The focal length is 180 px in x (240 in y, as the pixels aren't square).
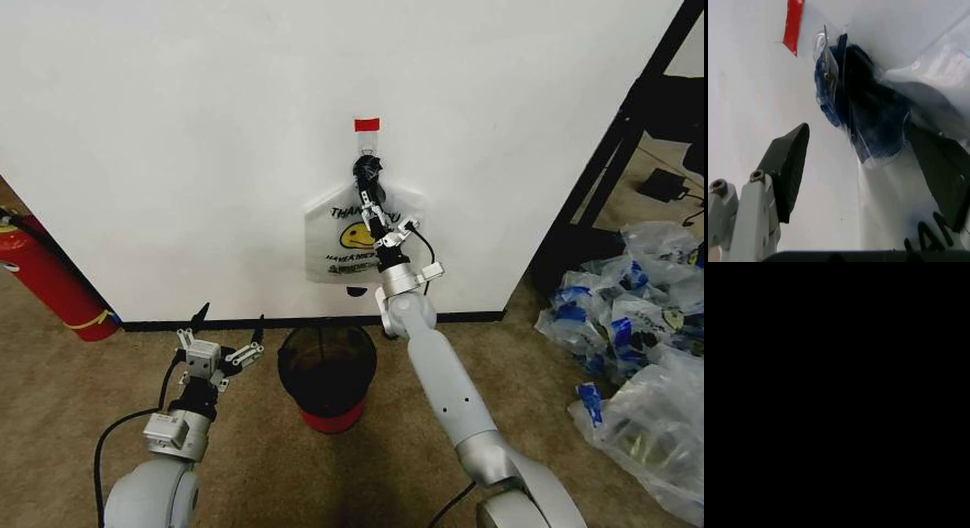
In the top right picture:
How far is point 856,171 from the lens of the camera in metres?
0.189

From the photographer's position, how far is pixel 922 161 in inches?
4.40

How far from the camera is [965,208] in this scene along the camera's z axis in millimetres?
85

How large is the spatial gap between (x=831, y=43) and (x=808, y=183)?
0.152m

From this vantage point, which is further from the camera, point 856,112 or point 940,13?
point 856,112

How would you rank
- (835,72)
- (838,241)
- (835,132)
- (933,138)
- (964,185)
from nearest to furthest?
1. (964,185)
2. (933,138)
3. (835,72)
4. (835,132)
5. (838,241)

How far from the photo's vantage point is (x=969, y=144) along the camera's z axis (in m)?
0.107

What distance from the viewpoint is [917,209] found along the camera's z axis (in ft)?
0.470

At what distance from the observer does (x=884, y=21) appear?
5.23 inches

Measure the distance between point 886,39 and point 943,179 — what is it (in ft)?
0.278

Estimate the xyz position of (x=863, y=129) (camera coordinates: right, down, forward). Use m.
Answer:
(0.020, -0.001, 0.145)

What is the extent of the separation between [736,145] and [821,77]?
1.139 ft

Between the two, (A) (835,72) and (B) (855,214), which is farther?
(B) (855,214)

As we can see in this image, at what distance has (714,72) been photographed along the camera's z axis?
0.379m

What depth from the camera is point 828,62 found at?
0.143 m

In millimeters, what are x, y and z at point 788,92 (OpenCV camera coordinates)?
(-66, -38, 233)

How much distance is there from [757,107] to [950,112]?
0.924 feet

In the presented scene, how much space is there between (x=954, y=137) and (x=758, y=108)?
278 mm

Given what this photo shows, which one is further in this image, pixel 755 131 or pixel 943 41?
pixel 755 131

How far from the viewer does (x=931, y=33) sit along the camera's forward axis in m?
0.115

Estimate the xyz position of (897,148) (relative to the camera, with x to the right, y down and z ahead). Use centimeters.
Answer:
(4.4, 1.0, 13.6)

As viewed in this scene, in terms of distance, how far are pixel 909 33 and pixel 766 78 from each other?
0.204m

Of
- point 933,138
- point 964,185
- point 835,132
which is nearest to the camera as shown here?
point 964,185
